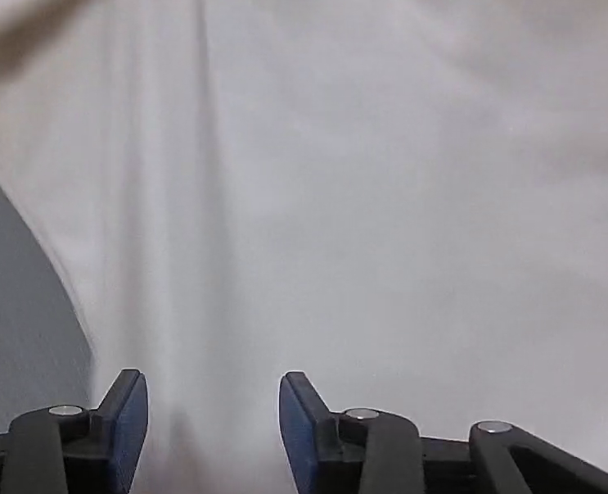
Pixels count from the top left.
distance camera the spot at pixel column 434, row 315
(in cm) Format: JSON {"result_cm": 24.3}
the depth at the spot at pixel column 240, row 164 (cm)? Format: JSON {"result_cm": 26.2}
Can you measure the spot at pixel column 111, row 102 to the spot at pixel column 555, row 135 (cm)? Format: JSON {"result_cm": 21.2}
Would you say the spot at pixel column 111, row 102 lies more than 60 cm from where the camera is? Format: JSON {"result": false}
